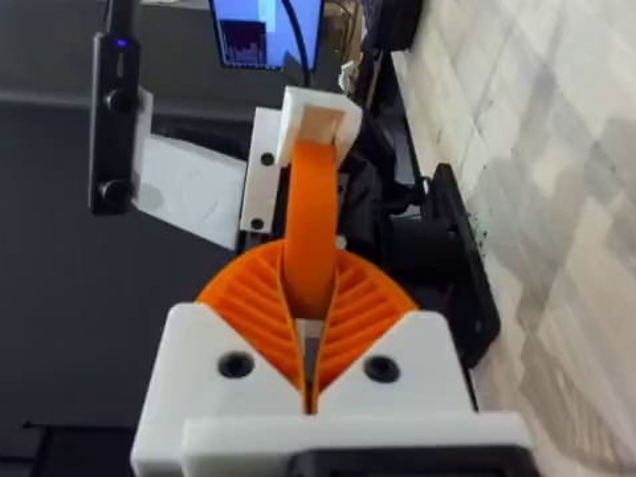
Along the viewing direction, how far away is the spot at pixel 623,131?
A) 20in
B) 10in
B
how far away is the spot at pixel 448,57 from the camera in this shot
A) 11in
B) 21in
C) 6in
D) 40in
B
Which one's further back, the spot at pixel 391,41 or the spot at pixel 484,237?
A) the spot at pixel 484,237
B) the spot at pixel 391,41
B
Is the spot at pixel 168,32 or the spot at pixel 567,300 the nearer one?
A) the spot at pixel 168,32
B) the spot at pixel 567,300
B
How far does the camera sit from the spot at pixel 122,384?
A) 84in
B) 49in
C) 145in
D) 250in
A
